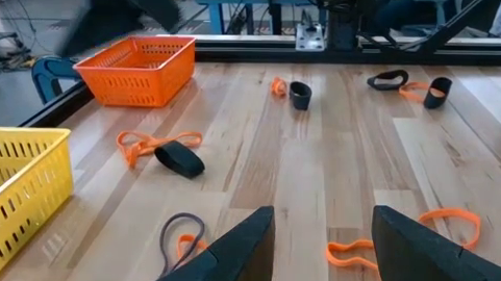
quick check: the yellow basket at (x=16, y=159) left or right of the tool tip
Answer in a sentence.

The lateral correction needed for the yellow basket at (x=16, y=159) is to the left.

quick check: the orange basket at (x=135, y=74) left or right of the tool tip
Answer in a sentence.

The lateral correction needed for the orange basket at (x=135, y=74) is to the left.

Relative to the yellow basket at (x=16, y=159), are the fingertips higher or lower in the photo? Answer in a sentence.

The fingertips are lower in the photo.

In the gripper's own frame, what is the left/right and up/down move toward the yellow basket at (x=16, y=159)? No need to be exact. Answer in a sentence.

The alignment correction needed for the yellow basket at (x=16, y=159) in the gripper's frame is 26 cm left and 4 cm down.

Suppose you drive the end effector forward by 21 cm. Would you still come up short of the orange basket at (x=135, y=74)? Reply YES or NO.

YES.

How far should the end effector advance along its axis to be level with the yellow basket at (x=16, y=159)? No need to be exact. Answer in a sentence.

For the fingertips to be even with the yellow basket at (x=16, y=159), the arm must advance 18 cm.

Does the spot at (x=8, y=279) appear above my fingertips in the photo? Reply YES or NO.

NO.

